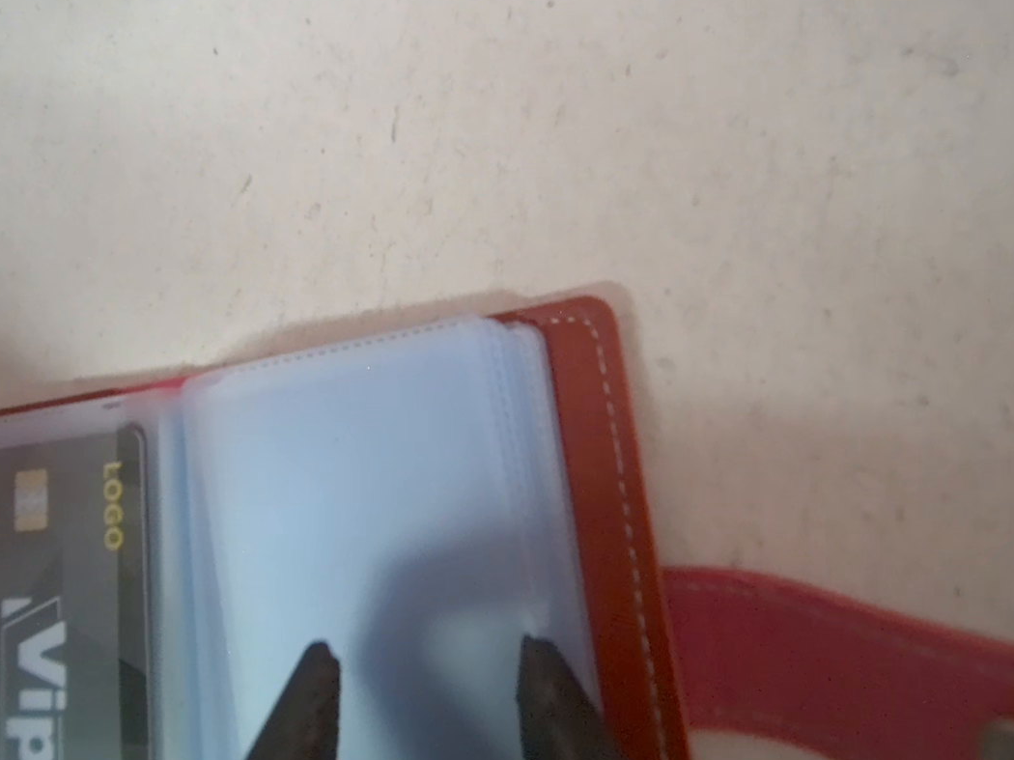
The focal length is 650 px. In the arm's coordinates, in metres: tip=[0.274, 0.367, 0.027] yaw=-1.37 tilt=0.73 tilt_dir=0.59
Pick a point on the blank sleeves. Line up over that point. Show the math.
Blank sleeves: pixel (363, 492)
Spot straight below the gripper: (449, 660)
Offset right in the picture ≈ -0.014 m
Offset up in the picture ≈ 0.024 m
Picture right, in the arm's axes = (cos(yaw), sin(yaw)) = (cos(-1.37), sin(-1.37)) = (0.199, -0.980)
Picture up, in the arm's axes = (-sin(yaw), cos(yaw)) = (0.980, 0.199)
Move = offset right × picture right + offset up × picture up = -0.014 × (0.199, -0.980) + 0.024 × (0.980, 0.199) = (0.021, 0.018) m
Target = tip + move = (0.274, 0.367) + (0.021, 0.018) = (0.295, 0.385) m
Distance to move = √(0.021² + 0.018²) = 0.028 m
Lined up already (within 0.02 m)? 0.028 ≥ 0.02, so no
